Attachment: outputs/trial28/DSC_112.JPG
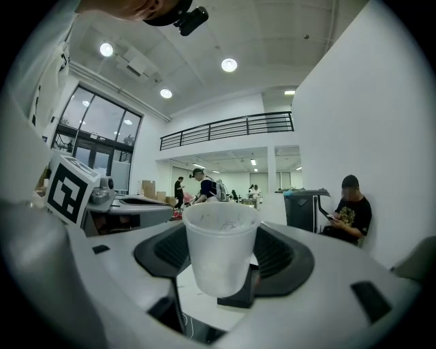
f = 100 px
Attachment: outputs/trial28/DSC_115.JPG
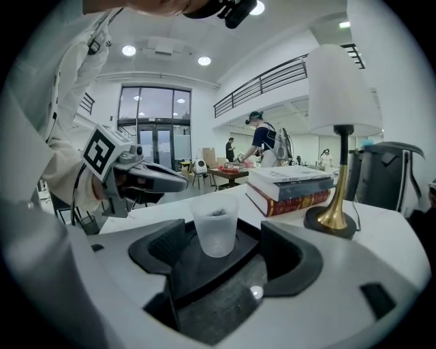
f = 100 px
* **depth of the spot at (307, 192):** 0.8 feet.
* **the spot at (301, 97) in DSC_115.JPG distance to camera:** 6.9 feet.
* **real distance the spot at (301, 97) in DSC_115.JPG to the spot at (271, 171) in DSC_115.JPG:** 11.5 feet.
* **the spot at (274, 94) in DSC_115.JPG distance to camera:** 8.9 feet.
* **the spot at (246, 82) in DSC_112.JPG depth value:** 12.1 feet.
